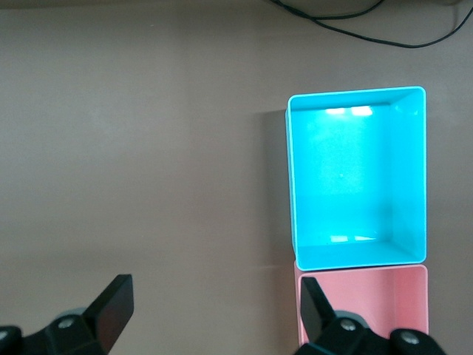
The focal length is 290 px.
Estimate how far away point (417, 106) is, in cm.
51.5
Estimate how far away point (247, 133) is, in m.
0.599
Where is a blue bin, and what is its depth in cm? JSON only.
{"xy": [357, 142], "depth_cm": 59.9}
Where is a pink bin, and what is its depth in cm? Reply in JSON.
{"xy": [388, 296], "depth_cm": 62.0}
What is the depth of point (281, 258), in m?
0.622
